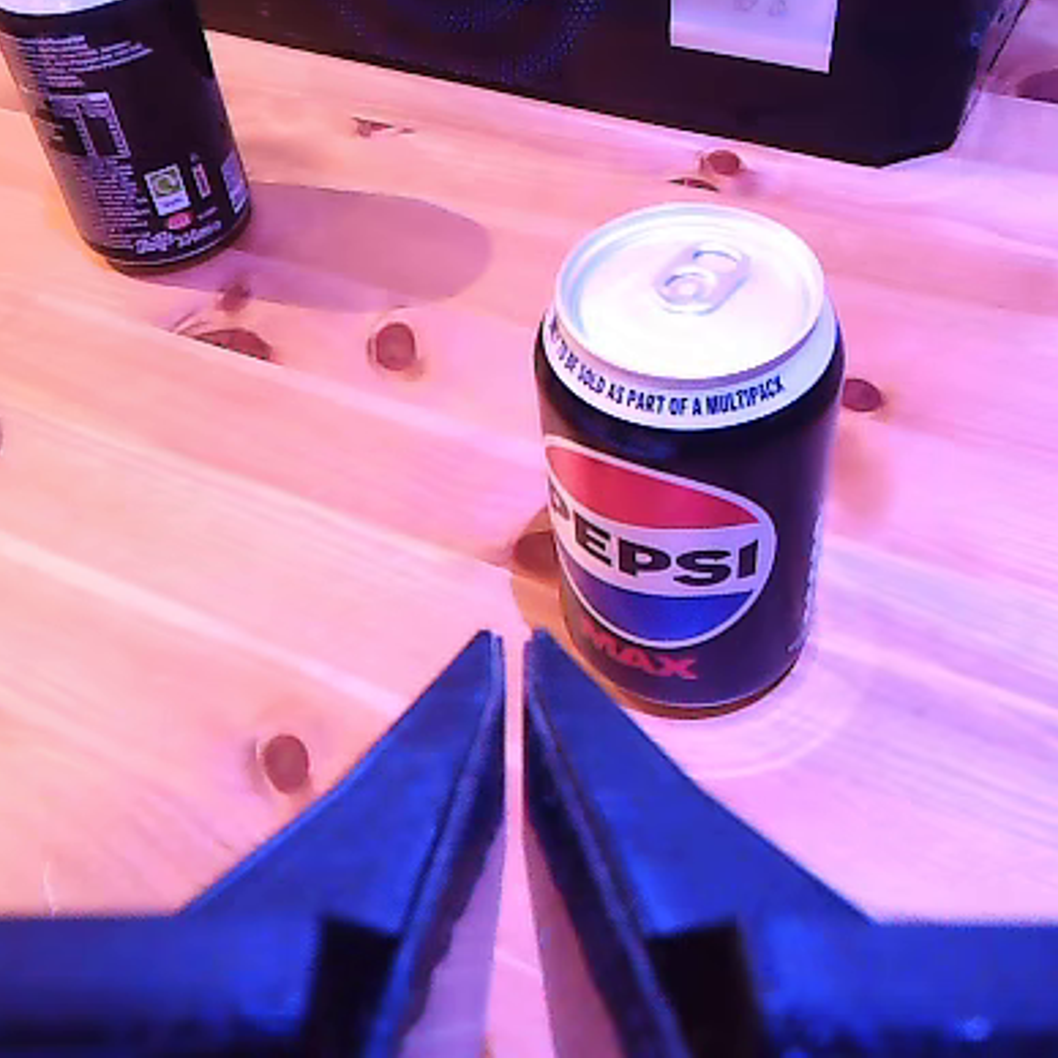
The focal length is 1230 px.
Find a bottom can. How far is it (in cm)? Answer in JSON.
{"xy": [688, 350], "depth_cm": 23.9}
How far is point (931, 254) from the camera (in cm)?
42.1
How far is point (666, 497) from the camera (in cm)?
24.8
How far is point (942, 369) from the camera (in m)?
0.384
